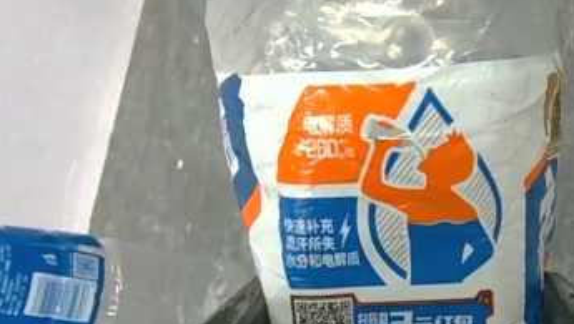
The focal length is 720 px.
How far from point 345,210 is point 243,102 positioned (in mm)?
25

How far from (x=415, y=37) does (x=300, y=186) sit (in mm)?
30

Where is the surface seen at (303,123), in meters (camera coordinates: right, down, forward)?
(0.003, -0.006, 0.113)

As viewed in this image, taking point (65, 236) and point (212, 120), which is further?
point (212, 120)

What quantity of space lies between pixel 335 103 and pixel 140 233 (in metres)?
0.516

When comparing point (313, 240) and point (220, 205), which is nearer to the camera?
point (313, 240)

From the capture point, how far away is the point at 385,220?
0.113 metres

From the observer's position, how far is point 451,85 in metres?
0.107

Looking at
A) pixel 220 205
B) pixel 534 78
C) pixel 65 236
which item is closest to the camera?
pixel 534 78

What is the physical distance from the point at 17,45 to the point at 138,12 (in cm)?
10.9

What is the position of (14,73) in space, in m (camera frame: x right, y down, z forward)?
(-0.230, -0.075, 0.680)

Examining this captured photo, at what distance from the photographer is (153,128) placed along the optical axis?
0.623 m

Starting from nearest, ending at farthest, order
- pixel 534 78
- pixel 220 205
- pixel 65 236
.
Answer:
pixel 534 78, pixel 65 236, pixel 220 205

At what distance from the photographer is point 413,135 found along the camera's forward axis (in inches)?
4.30

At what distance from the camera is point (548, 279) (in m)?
0.131

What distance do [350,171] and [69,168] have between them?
63.8 centimetres

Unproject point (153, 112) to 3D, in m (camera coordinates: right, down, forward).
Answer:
(-0.106, -0.040, 0.628)

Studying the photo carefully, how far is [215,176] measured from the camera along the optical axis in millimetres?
523

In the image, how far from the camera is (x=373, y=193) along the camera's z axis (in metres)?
0.112

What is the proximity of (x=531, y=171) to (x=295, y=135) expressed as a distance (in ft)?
0.125

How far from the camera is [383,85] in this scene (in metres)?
0.109

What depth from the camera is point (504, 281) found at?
4.43 inches

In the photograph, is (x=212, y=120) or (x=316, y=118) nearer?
(x=316, y=118)
